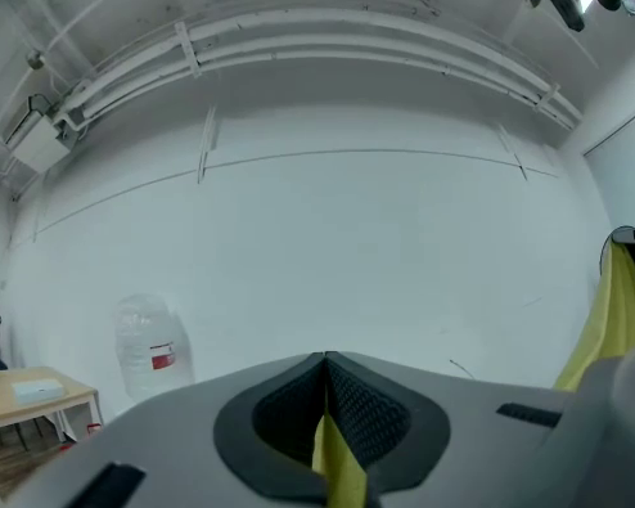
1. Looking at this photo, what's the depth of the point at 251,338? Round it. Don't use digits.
Eighty-one centimetres
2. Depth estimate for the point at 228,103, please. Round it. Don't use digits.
One hundred twenty-one centimetres
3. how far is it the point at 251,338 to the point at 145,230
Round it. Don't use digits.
Ninety centimetres
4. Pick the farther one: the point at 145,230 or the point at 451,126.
The point at 451,126
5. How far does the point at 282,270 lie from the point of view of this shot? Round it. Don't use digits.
Eighty-nine centimetres
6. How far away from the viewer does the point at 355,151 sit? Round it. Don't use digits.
One hundred eight centimetres
